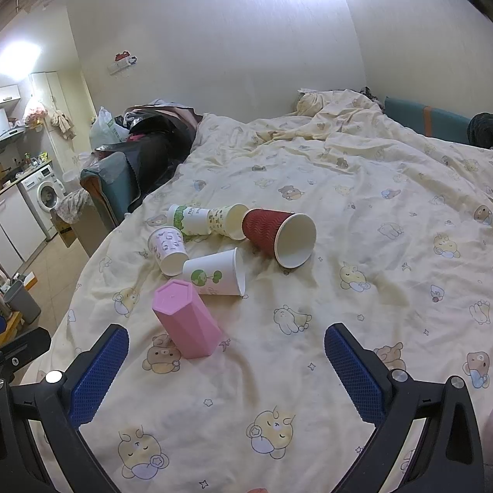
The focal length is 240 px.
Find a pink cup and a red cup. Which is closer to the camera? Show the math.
Pink cup: pixel (178, 307), depth ≈ 24.7 cm
Red cup: pixel (284, 235), depth ≈ 35.1 cm
Comparison: 24.7 < 35.1
Closer: pink cup
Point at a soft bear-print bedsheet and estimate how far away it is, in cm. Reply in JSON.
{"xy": [426, 258], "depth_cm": 28.9}
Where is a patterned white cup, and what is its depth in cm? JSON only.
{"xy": [165, 242], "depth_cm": 40.7}
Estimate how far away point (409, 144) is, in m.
0.614
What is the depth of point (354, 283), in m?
0.314
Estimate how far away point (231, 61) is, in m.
1.210
